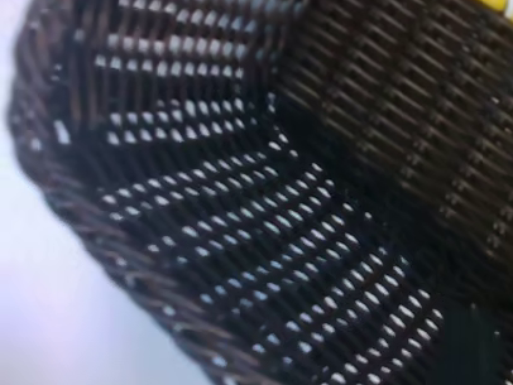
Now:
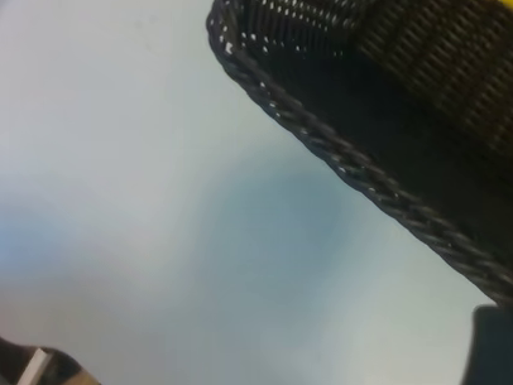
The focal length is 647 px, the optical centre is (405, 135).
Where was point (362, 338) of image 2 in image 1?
out of view
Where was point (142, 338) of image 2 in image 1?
out of view
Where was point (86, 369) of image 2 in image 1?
out of view
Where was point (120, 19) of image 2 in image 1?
out of view
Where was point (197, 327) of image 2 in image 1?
out of view
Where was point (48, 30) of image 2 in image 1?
out of view
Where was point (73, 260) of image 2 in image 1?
out of view
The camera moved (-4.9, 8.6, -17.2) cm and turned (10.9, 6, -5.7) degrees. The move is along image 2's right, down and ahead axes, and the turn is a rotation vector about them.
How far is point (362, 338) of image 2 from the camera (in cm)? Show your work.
In image 1: out of view, so can't triangulate
Depth ≈ 41.9 cm
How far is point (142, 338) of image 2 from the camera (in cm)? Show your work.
In image 1: out of view, so can't triangulate
Depth ≈ 47.4 cm
